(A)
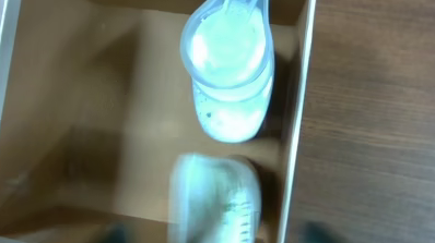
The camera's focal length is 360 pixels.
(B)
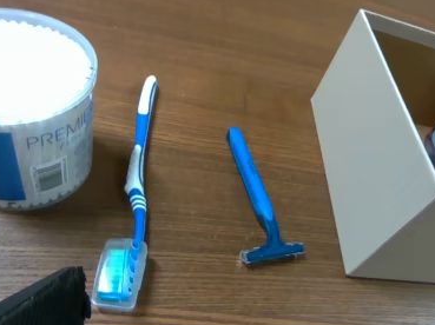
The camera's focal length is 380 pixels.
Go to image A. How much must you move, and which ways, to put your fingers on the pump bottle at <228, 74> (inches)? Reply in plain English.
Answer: Go 0.0 inches right, 0.9 inches up and 2.5 inches forward.
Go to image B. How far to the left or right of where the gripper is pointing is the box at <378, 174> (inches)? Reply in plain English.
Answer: Should be 2.7 inches right.
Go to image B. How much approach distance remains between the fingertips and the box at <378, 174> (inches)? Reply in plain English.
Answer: 5.7 inches along the approach axis.
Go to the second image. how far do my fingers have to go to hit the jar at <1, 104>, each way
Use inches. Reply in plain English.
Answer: It needs 4.8 inches left, 0.6 inches up and 3.7 inches forward.
